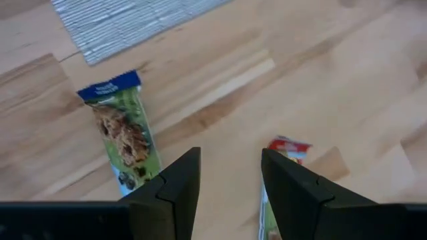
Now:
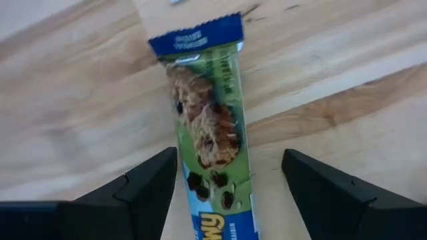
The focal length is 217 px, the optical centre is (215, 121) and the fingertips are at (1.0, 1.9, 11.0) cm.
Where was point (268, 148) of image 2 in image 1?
[169, 147]
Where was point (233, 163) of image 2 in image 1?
[147, 159]
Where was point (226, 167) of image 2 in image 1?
[143, 163]
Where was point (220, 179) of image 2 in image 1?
[140, 172]
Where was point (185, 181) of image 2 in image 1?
[117, 179]
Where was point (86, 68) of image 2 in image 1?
[24, 115]
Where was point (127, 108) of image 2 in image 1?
[64, 140]
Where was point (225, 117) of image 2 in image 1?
[136, 131]
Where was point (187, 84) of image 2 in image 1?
[108, 115]
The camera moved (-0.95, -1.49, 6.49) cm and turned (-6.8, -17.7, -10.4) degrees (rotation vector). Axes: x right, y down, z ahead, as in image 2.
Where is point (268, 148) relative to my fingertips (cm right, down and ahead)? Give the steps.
Match in image 1: (169, 147)
Lens distortion: small
With the camera's turn undone = (169, 147) rotated by (6.8, 17.7, 10.4) degrees = (235, 118)
Shift in x = 235 − 268 = -33 px
Pixels from centre = 235 − 215 = 20 px
Depth = (focal length × move right − pixels from centre × move ahead) / shift = (217 × (-0.95) − 20 × 6.49) / (-33) = (-206.15 − 129.8) / (-33) = -335.95 / (-33) = 10.2 cm
Right of the camera = (x − centre x) × depth / focal length = (268 − 215) × 10.2 / 217 = 2.5 cm
Down from the camera = (y − centre y) × depth / focal length = (148 − 121) × 10.2 / 217 = 1.3 cm
From the fingertips = (right, down, depth) − fingertips = (2.5, 1.3, 10.2) − (1.0, 1.9, 11.0) = (1.5, -0.6, -0.8) cm
Between the fingers? yes
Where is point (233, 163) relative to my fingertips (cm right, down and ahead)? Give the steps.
Match in image 1: (147, 159)
Lens distortion: small
With the camera's turn undone = (147, 159) rotated by (6.8, 17.7, 10.4) degrees = (213, 125)
Shift in y = 125 − 163 = -38 px
Pixels from centre = 125 − 121 = 4 px
Depth = (focal length × move down − pixels from centre × move ahead) / shift = (217 × (-1.49) − 4 × 6.49) / (-38) = (-323.33 − 25.96) / (-38) = -349.29 / (-38) = 9.2 cm
Right of the camera = (x − centre x) × depth / focal length = (233 − 215) × 9.2 / 217 = 0.8 cm
Down from the camera = (y − centre y) × depth / focal length = (163 − 121) × 9.2 / 217 = 1.8 cm
From the fingertips = (right, down, depth) − fingertips = (0.8, 1.8, 9.2) − (1.0, 1.9, 11.0) = (-0.2, -0.1, -1.8) cm
Between the fingers? yes
